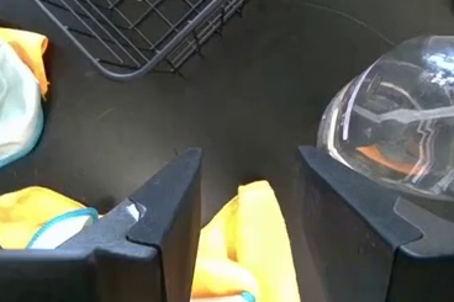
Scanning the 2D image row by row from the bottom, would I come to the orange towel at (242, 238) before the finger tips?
Yes
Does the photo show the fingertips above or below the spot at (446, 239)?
Above
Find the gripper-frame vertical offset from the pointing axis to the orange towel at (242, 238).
Down 6.1 inches
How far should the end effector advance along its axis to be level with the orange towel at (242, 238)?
6.2 inches
